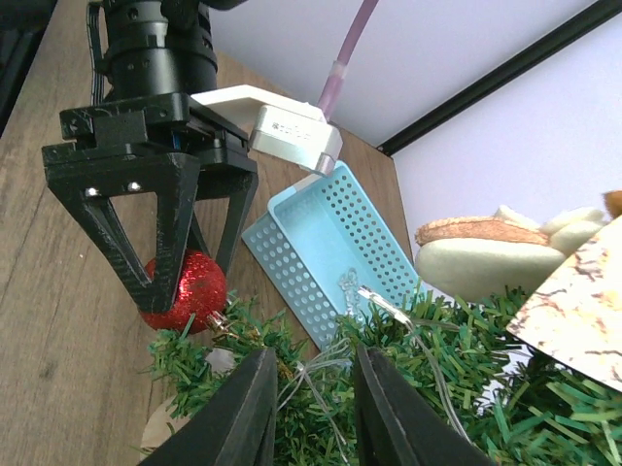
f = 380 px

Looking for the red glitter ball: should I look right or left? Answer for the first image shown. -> left
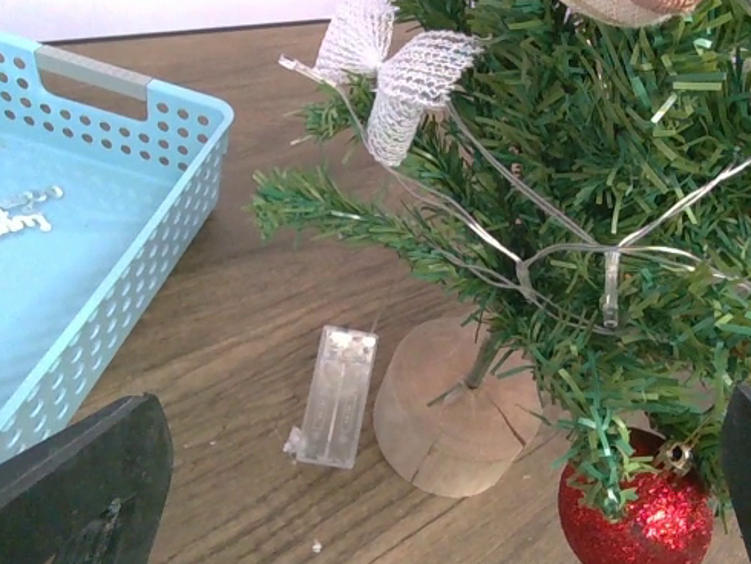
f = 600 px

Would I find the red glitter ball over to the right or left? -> right
